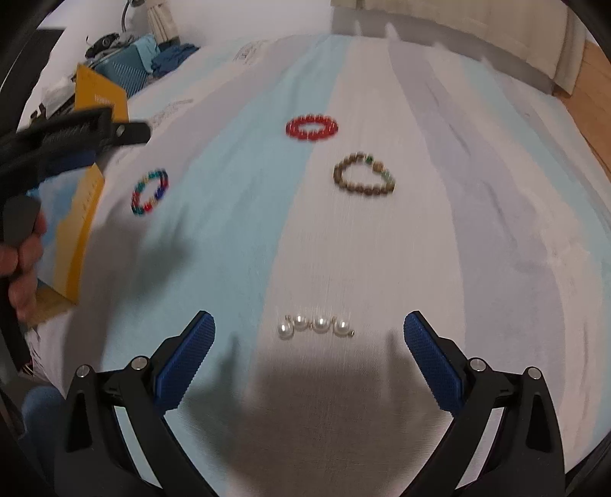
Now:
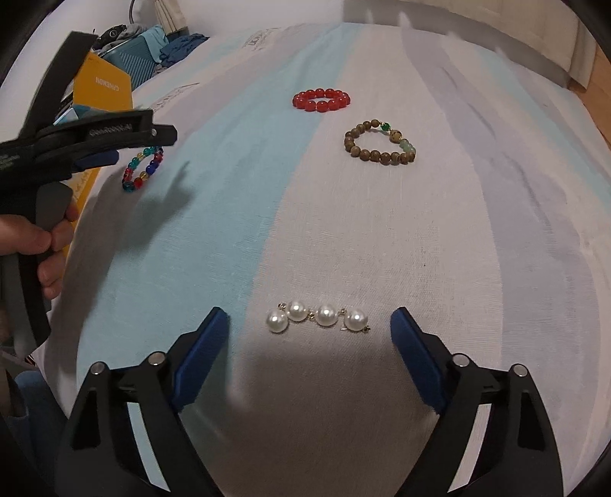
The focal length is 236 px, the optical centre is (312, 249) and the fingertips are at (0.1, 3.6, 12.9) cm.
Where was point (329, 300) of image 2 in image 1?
[323, 311]
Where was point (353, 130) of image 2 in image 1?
[340, 163]
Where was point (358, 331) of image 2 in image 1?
[345, 335]
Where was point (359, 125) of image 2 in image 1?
[346, 158]
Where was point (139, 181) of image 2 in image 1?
[149, 205]
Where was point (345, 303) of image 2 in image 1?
[335, 314]
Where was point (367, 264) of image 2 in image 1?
[353, 282]
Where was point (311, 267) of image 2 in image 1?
[308, 285]
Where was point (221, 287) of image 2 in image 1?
[236, 304]
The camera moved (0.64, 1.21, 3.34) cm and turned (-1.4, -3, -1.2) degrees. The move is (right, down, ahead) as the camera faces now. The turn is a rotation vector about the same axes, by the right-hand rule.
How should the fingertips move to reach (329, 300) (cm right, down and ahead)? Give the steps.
Same point in image 1: (323, 311)
Lens distortion: small
With the camera's turn undone = (323, 311) rotated by (1.4, 3, 1.2) degrees = (334, 305)
Parallax in x = 334 - 329 = 5 px, too small to triangulate
Depth by eye ~ 11.9 cm
Right of the camera = (x - centre x) * depth / focal length = (329 - 312) * 11.9 / 236 = 0.9 cm
Down from the camera = (y - centre y) * depth / focal length = (300 - 249) * 11.9 / 236 = 2.6 cm
Offset = (right, down, depth) - fingertips = (0.9, 2.6, 11.9) - (0.1, 3.6, 12.9) = (0.8, -1.0, -1.0) cm
Between the fingers? maybe
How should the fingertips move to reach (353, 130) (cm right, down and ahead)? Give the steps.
Same point in image 1: (340, 163)
Lens distortion: too large to triangulate
Depth by eye ~ 18.6 cm
Right of the camera ~ 3.6 cm
Down from the camera ~ -10.4 cm
Offset = (right, down, depth) - fingertips = (3.6, -10.4, 18.6) - (0.1, 3.6, 12.9) = (3.5, -14.0, 5.7) cm
Between the fingers? no
